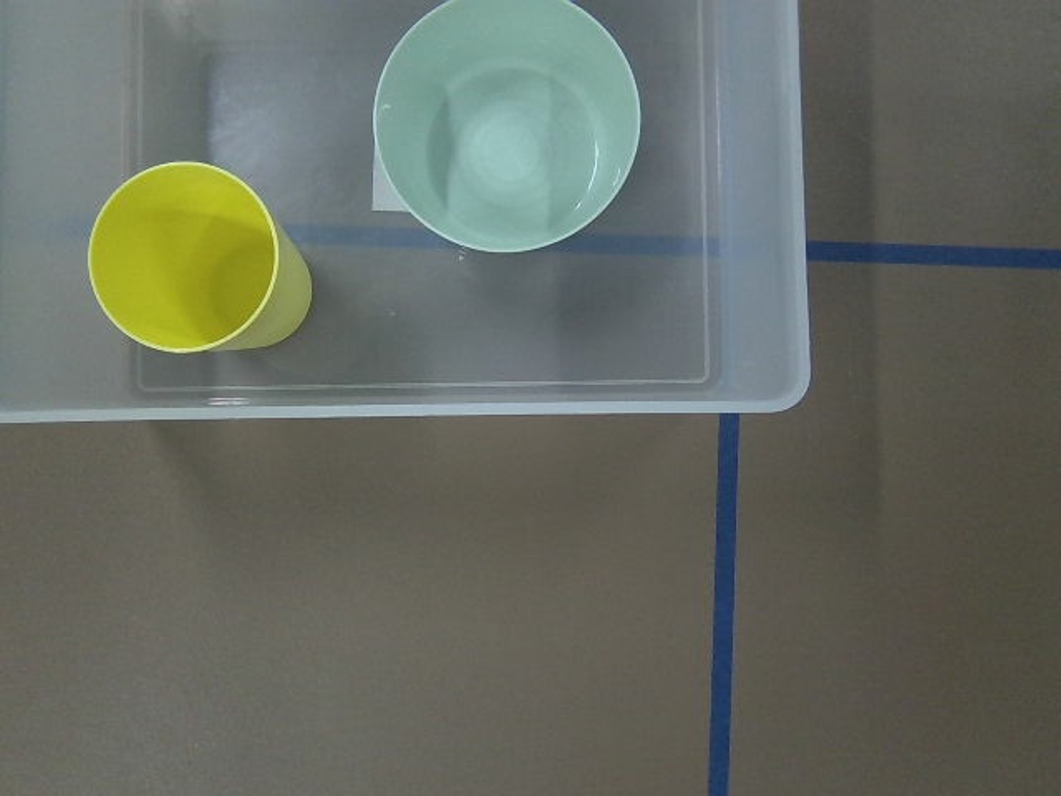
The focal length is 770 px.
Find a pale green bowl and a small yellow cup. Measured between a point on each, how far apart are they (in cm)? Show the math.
Pale green bowl: pixel (509, 108), depth ≈ 38.7 cm
Small yellow cup: pixel (193, 266), depth ≈ 36.5 cm
Offset in the image plane ≈ 17.1 cm
Depth offset = 38.7 − 36.5 = 2.2 cm
Straight-line distance = √(offset in the image plane² + depth offset²) = √(17.1² + 2.2²) = 17.2 cm
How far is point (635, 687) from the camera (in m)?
0.38
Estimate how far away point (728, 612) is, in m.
0.38
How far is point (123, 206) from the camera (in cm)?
31.3
